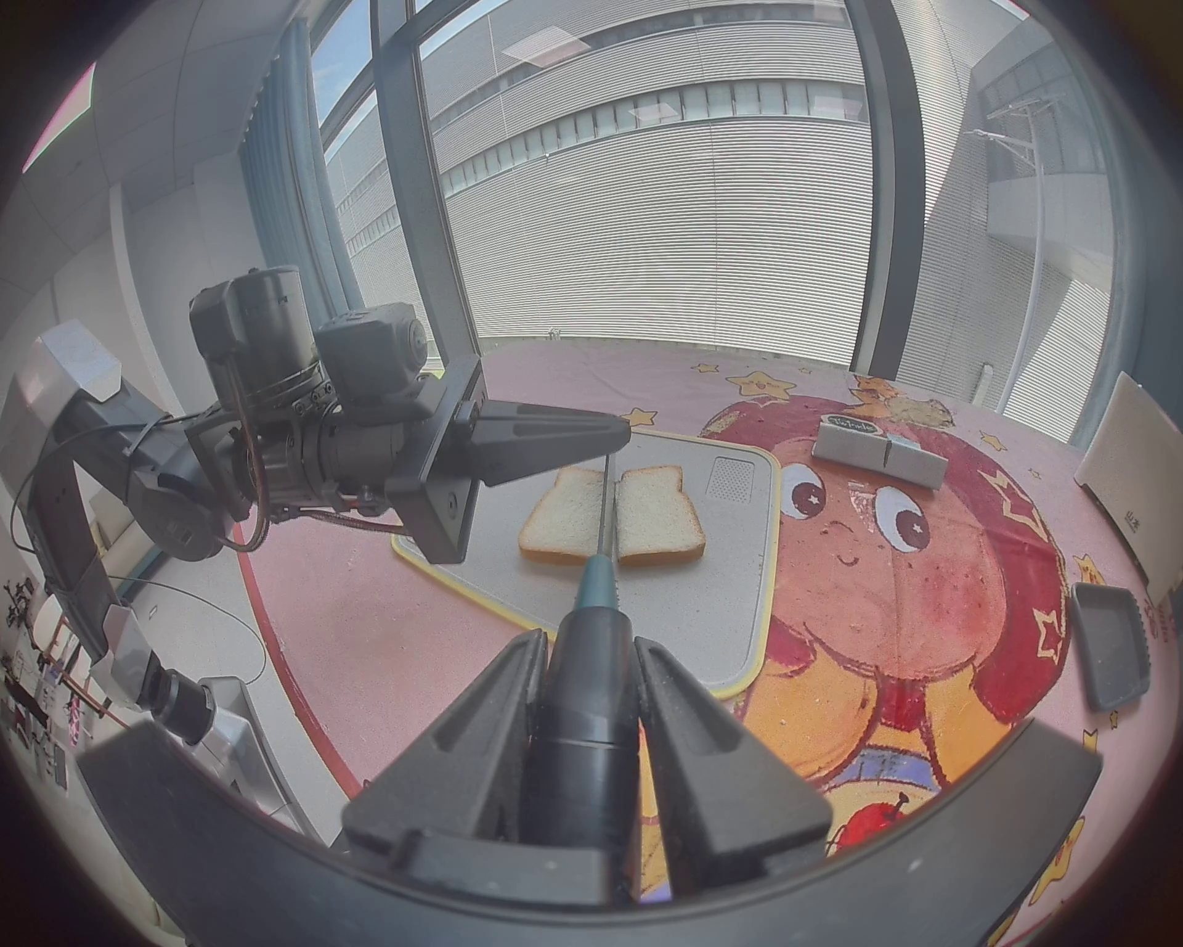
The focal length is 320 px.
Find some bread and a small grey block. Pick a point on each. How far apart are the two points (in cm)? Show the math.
Bread: at (659, 531), depth ~ 17.9 cm
Small grey block: at (844, 445), depth ~ 21.3 cm
Difference in the image plane ~ 17.0 cm
Depth difference = 21.3 - 17.9 = 3.4 cm
Straight-line distance = sqrt(difference in the image plane**2 + depth difference**2) = sqrt(17.0**2 + 3.4**2) = 17.3 cm
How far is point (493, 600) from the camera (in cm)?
17.2
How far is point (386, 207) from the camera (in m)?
1.010
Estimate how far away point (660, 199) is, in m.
0.641
